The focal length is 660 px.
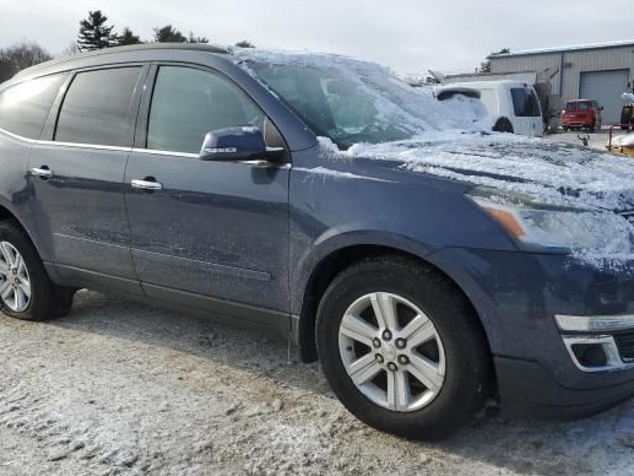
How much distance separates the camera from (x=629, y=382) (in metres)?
2.40

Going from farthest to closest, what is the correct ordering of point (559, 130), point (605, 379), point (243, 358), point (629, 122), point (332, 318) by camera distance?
point (559, 130), point (629, 122), point (243, 358), point (332, 318), point (605, 379)

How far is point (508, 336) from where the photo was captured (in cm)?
239

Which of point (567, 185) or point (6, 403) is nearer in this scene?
point (567, 185)

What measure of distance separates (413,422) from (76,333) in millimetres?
2487

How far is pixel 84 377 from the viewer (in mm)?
3472

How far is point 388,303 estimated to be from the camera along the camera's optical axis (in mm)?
2636

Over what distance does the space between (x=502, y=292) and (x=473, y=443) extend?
74cm

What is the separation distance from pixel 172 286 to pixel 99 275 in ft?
2.09

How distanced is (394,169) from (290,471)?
1.25 m

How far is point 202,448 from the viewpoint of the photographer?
271cm

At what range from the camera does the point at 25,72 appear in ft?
15.1

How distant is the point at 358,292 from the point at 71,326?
2444 mm

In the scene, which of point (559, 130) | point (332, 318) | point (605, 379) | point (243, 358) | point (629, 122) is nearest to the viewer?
point (605, 379)

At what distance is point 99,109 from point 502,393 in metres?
2.72

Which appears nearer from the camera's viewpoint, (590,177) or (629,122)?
(590,177)

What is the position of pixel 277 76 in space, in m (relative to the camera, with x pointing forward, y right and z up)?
(3.30, -0.19, 0.80)

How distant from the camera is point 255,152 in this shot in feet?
9.50

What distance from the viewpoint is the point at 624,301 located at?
233cm

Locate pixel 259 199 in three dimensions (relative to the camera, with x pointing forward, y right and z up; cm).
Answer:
(299, -26, 17)

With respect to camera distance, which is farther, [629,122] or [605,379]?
[629,122]

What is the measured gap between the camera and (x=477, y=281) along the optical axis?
7.88 feet

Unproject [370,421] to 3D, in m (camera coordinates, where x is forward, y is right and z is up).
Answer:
(2.76, 0.23, -0.78)
